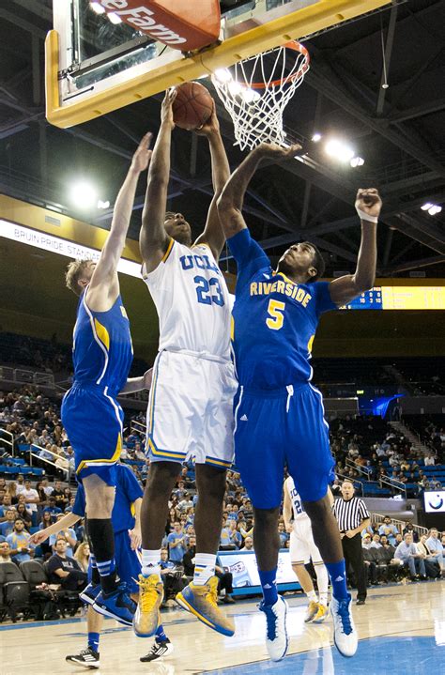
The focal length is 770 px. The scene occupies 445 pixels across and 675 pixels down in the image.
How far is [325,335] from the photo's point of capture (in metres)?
35.1

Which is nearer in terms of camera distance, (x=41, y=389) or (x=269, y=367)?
(x=269, y=367)

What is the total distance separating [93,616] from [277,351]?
272cm

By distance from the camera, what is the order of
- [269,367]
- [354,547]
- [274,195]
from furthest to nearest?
[274,195] → [354,547] → [269,367]

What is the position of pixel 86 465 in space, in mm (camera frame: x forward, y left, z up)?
(5062, 894, -842)

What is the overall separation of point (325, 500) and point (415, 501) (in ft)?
76.4

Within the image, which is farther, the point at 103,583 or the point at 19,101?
the point at 19,101

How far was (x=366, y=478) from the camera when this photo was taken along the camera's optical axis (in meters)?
28.3

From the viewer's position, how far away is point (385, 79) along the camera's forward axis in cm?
1401

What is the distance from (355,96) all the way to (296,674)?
46.4 feet

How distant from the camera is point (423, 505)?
25.9m

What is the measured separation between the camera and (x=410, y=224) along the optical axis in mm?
23359

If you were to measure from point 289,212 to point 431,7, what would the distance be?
922 cm

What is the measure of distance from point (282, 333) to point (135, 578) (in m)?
2.48

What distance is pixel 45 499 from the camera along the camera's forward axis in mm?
14125

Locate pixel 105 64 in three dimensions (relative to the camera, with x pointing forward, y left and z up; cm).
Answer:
(514, 78, 183)

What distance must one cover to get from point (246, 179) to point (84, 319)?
57.5 inches

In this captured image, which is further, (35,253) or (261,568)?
(35,253)

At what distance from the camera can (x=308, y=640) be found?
700 cm

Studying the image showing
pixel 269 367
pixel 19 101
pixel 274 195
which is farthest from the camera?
pixel 274 195

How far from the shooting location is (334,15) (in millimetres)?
4242

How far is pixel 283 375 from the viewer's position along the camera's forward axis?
442cm

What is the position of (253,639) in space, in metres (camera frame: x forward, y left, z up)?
(7.25, -0.30, -2.85)
